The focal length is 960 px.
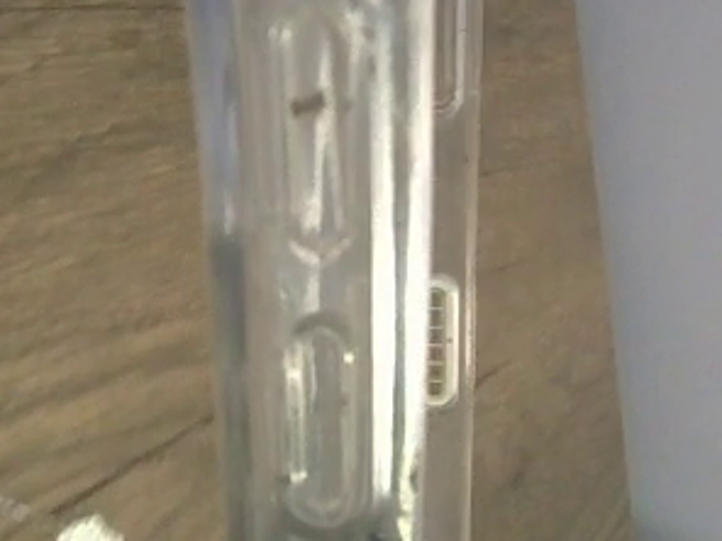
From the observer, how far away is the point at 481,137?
42.6 cm

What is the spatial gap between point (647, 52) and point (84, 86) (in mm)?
440

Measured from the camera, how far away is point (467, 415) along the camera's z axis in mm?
399

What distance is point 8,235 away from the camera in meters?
0.205

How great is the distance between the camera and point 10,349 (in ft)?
0.673

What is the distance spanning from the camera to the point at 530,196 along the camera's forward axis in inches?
18.67

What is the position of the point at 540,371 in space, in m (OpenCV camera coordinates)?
(0.087, 0.050, 0.476)

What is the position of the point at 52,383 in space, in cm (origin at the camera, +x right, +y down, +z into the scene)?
(-7.0, 2.6, 21.4)

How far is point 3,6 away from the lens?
0.206 metres

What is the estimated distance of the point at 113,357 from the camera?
0.231 meters

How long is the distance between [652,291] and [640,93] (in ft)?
0.410

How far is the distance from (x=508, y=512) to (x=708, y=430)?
24.5cm

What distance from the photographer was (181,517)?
25.1 cm

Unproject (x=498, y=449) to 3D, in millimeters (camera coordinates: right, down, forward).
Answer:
(61, 80, 430)

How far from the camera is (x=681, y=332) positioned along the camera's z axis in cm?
61.6
